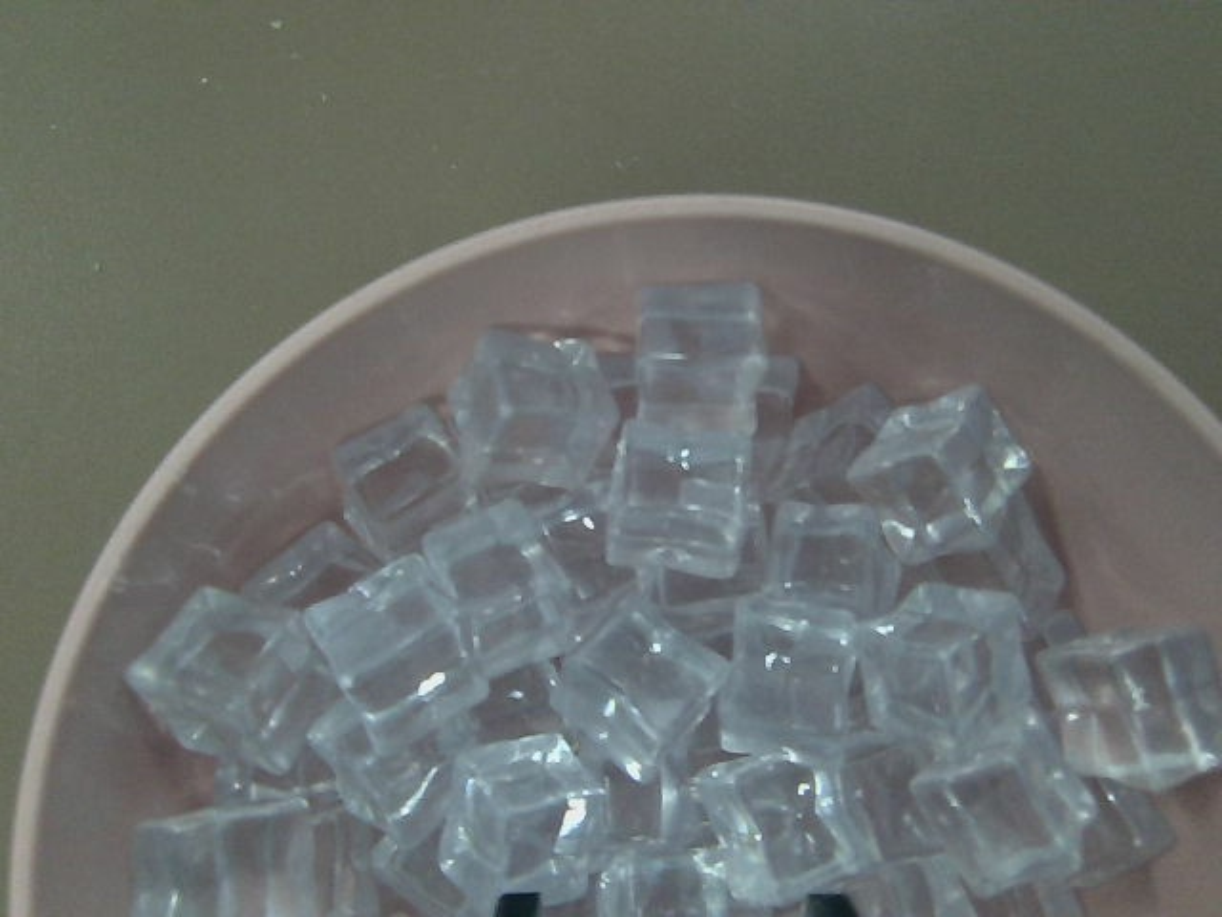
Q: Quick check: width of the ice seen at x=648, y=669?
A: 2.6 centimetres
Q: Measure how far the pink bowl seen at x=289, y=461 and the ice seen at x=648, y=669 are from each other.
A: 7.5 centimetres
